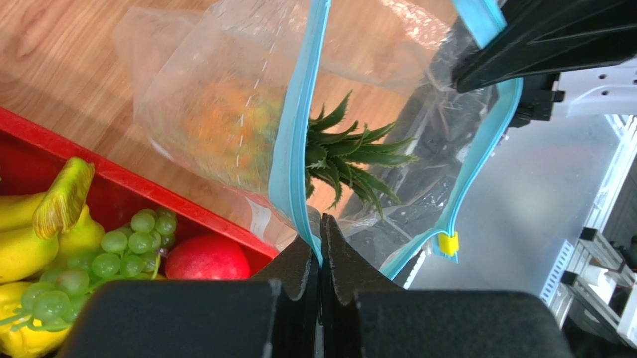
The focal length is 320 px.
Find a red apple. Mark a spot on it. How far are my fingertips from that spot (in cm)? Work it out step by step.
Where the fingertips would meet: pixel (321, 223), depth ~ 14.9 cm
Red apple: pixel (209, 257), depth ~ 29.5 cm
Ahead = object depth - fingertip depth = 29.5 - 14.9 = 14.6 cm
Right of the fingertips ~ -10.3 cm
Down from the fingertips ~ 5.0 cm
Total distance = sqrt(ahead**2 + right**2 + down**2) = sqrt(14.6**2 + (-10.3)**2 + 5.0**2) = 18.6 cm
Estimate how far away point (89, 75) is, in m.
0.30
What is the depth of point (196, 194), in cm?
35.1
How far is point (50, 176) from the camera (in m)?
0.29
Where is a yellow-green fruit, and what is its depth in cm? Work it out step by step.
Pixel: (27, 251)
Edges: (29, 226), (29, 276)
Apparent size = 276 - 226 = 50 px
Real size ~ 3.5 cm
Distance = focal length * real size / apparent size = 320 * 3.5 / 50 = 22.4 cm
